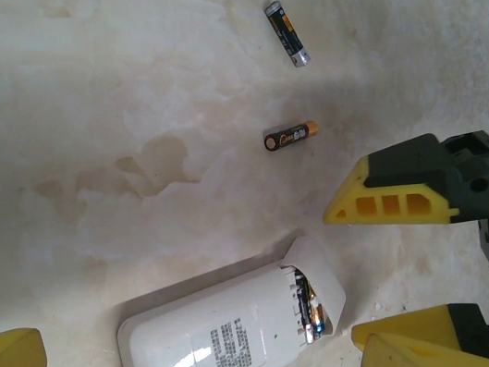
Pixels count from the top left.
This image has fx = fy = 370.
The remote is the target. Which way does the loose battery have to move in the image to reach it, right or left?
left
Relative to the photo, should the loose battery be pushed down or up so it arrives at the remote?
down
